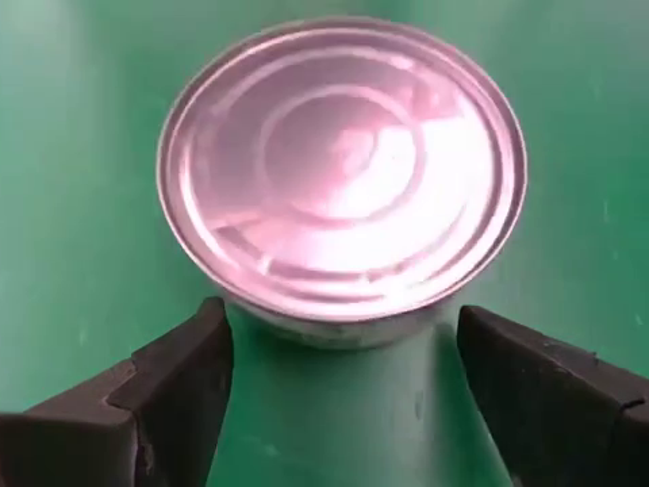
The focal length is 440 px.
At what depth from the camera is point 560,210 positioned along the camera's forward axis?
139 millimetres

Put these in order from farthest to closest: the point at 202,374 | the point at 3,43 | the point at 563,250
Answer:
the point at 3,43, the point at 563,250, the point at 202,374

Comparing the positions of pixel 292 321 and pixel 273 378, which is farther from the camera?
pixel 273 378

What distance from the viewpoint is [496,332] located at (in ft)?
0.286

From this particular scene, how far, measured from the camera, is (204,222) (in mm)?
99

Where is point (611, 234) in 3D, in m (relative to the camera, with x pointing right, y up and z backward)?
(0.088, 0.003, -0.136)

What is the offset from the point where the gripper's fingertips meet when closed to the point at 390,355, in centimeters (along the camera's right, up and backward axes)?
(1.1, -1.2, -1.1)

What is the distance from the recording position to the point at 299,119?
0.351ft

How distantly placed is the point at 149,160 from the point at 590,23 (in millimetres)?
177

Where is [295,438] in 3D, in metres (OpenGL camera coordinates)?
(-0.008, -0.050, -0.112)

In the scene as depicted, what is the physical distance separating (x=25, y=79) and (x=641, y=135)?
0.751 ft

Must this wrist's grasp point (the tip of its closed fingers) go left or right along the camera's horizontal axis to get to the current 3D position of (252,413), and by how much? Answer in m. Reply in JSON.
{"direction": "left", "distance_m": 0.026}

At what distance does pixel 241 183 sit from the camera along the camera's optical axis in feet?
0.335

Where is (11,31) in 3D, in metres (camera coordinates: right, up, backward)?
(-0.133, 0.090, -0.179)

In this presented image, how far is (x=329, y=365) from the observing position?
12.0cm

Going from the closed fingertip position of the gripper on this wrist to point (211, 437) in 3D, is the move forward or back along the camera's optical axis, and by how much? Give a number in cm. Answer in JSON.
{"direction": "back", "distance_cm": 2.3}

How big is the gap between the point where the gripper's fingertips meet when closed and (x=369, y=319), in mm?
18

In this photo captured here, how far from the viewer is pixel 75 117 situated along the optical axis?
0.159m

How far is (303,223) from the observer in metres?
0.098

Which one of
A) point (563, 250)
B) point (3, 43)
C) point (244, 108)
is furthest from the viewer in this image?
point (3, 43)

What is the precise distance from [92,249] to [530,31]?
180 millimetres

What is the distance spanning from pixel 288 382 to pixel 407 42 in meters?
0.094

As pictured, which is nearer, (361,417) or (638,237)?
(361,417)

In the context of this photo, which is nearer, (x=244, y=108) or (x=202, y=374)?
(x=202, y=374)

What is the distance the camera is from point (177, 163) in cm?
10.3

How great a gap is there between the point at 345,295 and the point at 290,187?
0.028 meters
